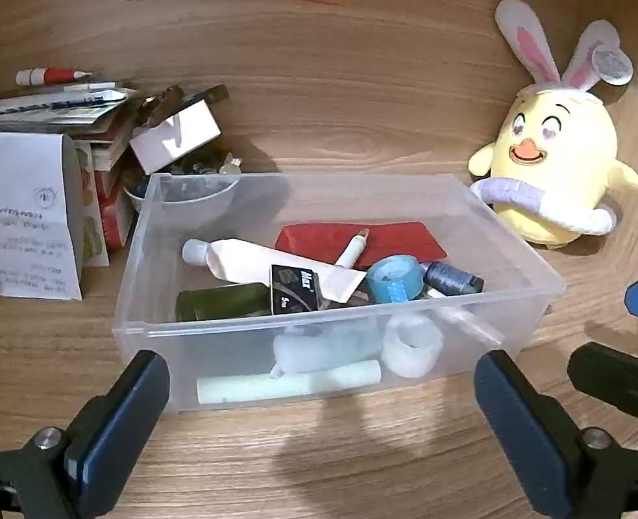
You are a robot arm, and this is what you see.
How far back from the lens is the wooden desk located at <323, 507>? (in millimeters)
About 173 millimeters

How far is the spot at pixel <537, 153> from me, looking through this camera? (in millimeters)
About 348 millimeters

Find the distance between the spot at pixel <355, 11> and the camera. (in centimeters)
About 33.9 centimeters

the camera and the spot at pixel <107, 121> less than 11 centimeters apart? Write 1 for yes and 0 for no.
0

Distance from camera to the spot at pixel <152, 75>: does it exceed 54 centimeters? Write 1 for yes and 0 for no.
0

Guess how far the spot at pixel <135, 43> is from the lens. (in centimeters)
About 30.7 centimeters

